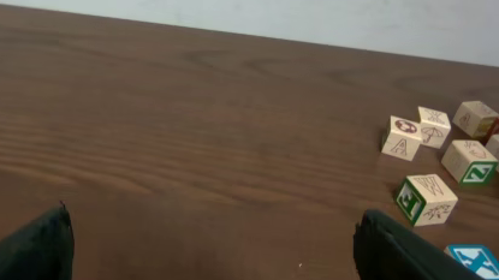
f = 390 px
L/R offset to the blue-lettered block @ (473, 256) from the tips in centimeters? Return JSON. Positive means left.
=> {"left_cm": -17.6}
How far must you still advance to be level with the blue-lettered block @ (473, 256) in centimeters? Return JSON.
=> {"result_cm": 11.7}
Compute the up-down displacement of the blue-lettered block @ (473, 256) from the gripper's pointing axis in the gripper frame. Report lengths in centimeters. Return JSON. Count down as positive.
=> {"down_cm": 14.5}
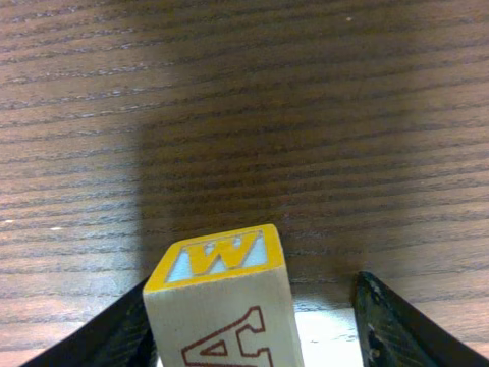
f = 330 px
L/R offset to the pale block @ (217, 291) from the tips in centimeters? Return JSON. Use signs: + is left.
=> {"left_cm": 0.7}
Compute the up-down displacement of the pale block @ (217, 291) from the gripper's pointing axis in the gripper frame. Report lengths in centimeters. Return JSON. Positive means down.
=> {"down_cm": -2.4}
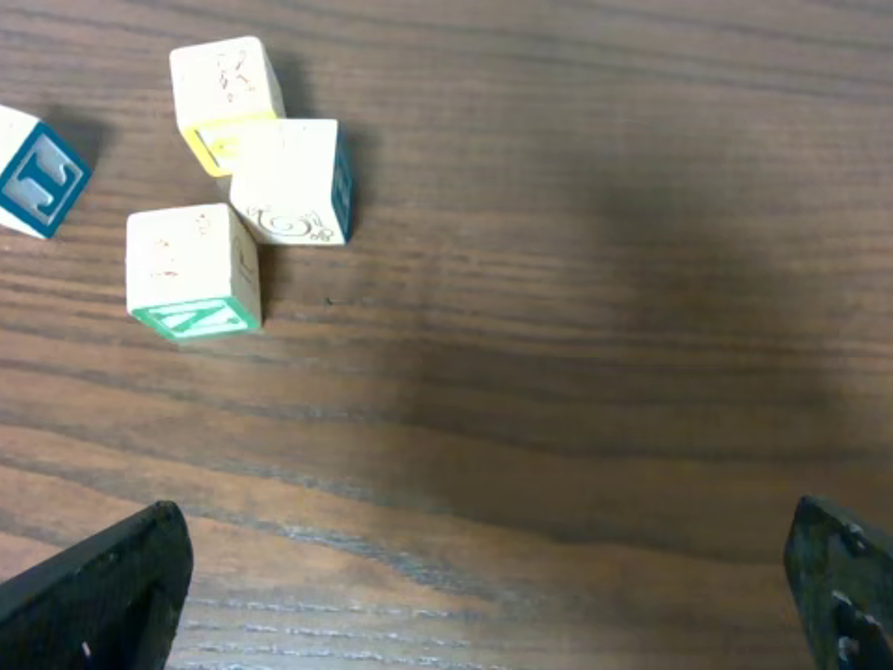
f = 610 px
L/R offset to the white block @ (293, 177) from the tips in centimeters? Return JSON. Use signs: + is left.
=> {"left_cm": 5.6}
Compute the up-down displacement of the white block @ (293, 177) from the gripper's pointing axis in the gripper frame. Report lengths in centimeters. Return JSON. Use signs: + is down.
=> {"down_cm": -3.8}
